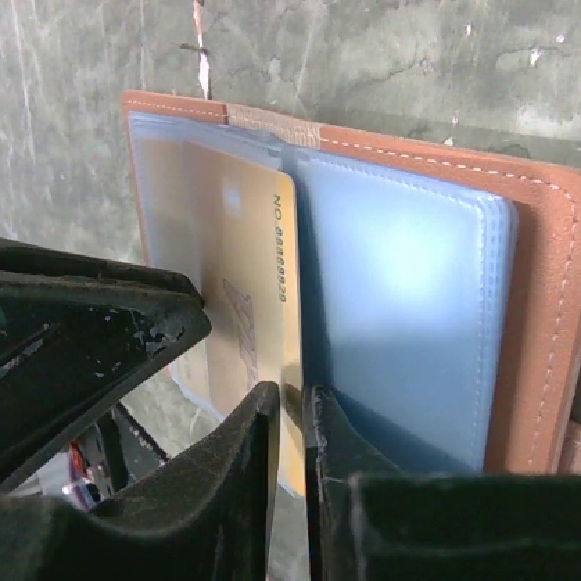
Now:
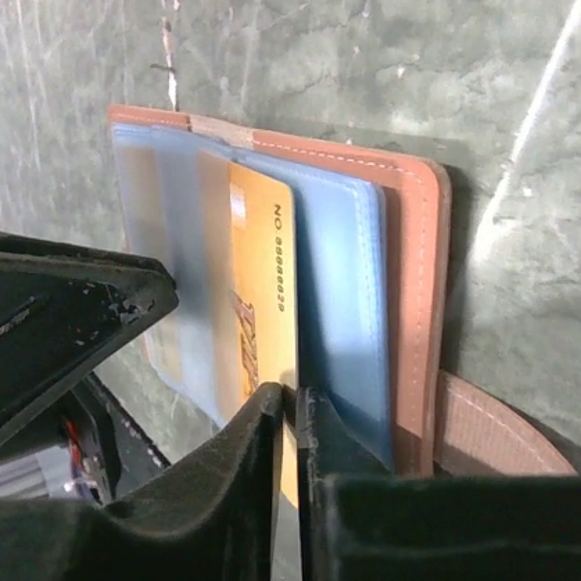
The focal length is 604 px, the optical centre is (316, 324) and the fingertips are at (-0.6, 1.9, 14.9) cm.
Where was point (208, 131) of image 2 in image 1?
[252, 123]
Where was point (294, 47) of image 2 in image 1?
[376, 25]
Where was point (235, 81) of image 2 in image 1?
[289, 64]
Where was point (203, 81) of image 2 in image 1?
[245, 64]
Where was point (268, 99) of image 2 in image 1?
[335, 87]
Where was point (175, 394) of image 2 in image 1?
[196, 408]
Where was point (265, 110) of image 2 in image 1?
[330, 100]
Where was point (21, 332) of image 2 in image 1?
[33, 364]
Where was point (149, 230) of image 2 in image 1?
[172, 234]
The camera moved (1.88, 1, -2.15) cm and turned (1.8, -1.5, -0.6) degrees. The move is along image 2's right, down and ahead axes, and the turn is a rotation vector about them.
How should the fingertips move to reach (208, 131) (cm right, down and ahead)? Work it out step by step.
Match in image 1: (252, 123)
Lens distortion: small
Corrected for the turn = (252, 123) rotated by (-1.8, 1.5, 0.6) degrees = (270, 144)
Shift in x = 270 - 208 = 62 px
Pixels from centre = 270 - 316 = -46 px
Depth = (focal length * move right - pixels from centre * move ahead) / shift = (604 * 1.88 - (-46) * (-2.15)) / 62 = (1135.52 - 98.9) / 62 = 1036.62 / 62 = 16.7 cm
Right of the camera = (x - centre x) * depth / focal length = (208 - 316) * 16.7 / 604 = -3.0 cm
Down from the camera = (y - centre y) * depth / focal length = (131 - 324) * 16.7 / 604 = -5.3 cm
From the fingertips = (right, down, depth) - fingertips = (-3.0, -5.3, 16.7) - (-0.6, 1.9, 14.9) = (-2.4, -7.2, 1.8) cm
Between the fingers? no
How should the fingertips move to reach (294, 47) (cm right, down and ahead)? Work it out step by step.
Match in image 1: (376, 25)
Lens distortion: small
Corrected for the turn = (376, 25) rotated by (-1.8, 1.5, 0.6) degrees = (394, 48)
Shift in x = 394 - 294 = 100 px
Pixels from centre = 394 - 316 = 78 px
Depth = (focal length * move right - pixels from centre * move ahead) / shift = (604 * 1.88 - 78 * (-2.15)) / 100 = (1135.52 - (-167.7)) / 100 = 1303.22 / 100 = 13.0 cm
Right of the camera = (x - centre x) * depth / focal length = (294 - 316) * 13.0 / 604 = -0.5 cm
Down from the camera = (y - centre y) * depth / focal length = (47 - 324) * 13.0 / 604 = -6.0 cm
From the fingertips = (right, down, depth) - fingertips = (-0.5, -6.0, 13.0) - (-0.6, 1.9, 14.9) = (0.1, -7.9, -1.9) cm
Between the fingers? no
